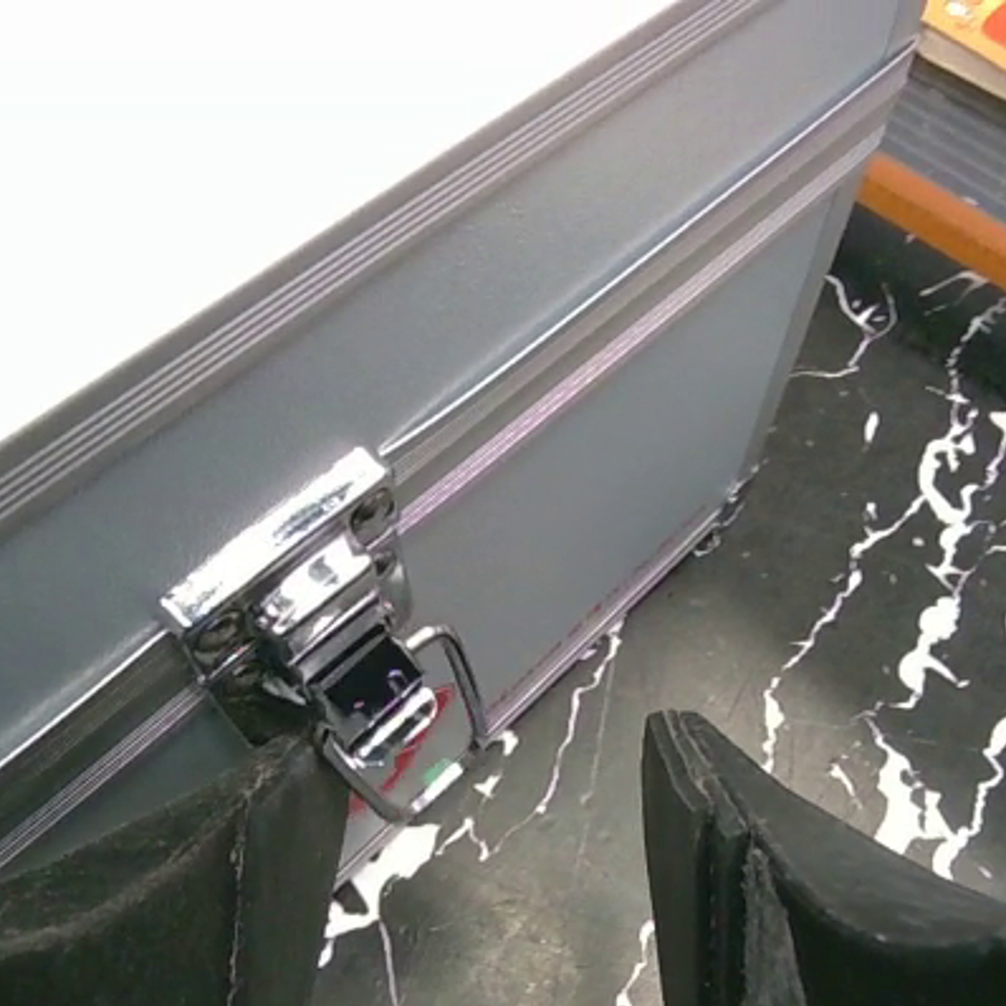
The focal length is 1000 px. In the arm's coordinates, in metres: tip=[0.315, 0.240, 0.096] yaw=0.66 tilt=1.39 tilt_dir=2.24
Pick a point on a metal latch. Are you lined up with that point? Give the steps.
Metal latch: pixel (296, 612)
Where the gripper would land if lowered straight down: (503, 869)
Error right in the picture ~ -0.020 m
Error up in the picture ~ -0.006 m, after correcting for the viewing angle (in raw pixels, the point is above the landing spot)
Picture right, in the arm's axes = (cos(yaw), sin(yaw)) = (cos(0.66), sin(0.66)) = (0.790, 0.613)
Picture up, in the arm's axes = (-sin(yaw), cos(yaw)) = (-0.613, 0.790)
Move = error right * picture right + error up * picture up = -0.020 * (0.790, 0.613) + (-0.006) * (-0.613, 0.790) = (-0.012, -0.017) m
Goal = tip + move = (0.315, 0.240) + (-0.012, -0.017) = (0.303, 0.223) m
Distance to move = sqrt((-0.012)**2 + (-0.017)**2) = 0.021 m
Lined up (within 0.02 m)? 0.021 >= 0.02, so no
